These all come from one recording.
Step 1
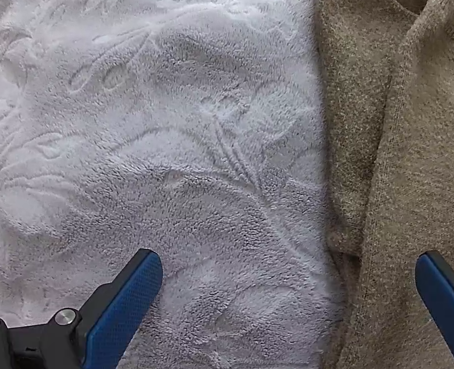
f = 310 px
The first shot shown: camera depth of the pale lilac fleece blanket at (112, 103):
155 millimetres.
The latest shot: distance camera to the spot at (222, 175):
146 millimetres.
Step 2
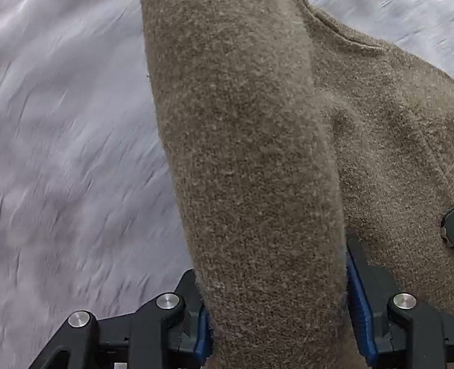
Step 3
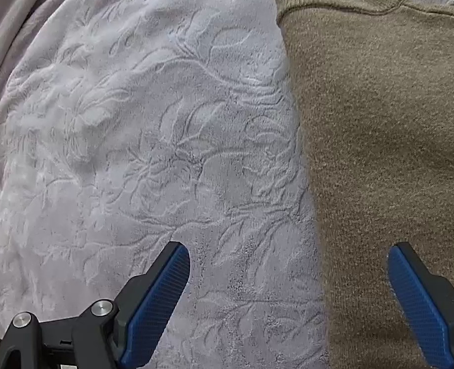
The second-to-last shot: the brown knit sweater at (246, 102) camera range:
80 millimetres.
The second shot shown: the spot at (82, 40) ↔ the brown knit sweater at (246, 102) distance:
158 millimetres.
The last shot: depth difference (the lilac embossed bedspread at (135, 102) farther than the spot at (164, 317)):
141 millimetres.
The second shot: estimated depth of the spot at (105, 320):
82 millimetres.
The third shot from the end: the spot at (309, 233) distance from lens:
144 millimetres.
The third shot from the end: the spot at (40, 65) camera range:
159 millimetres.
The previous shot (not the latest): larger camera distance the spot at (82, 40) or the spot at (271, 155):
The spot at (82, 40).
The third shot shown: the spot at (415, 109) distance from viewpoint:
133 millimetres.
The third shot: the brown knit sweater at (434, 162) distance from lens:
129 millimetres.
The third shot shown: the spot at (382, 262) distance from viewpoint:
132 millimetres.
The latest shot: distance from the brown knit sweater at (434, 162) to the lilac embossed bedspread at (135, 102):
216 millimetres.
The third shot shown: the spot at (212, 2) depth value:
221 millimetres.
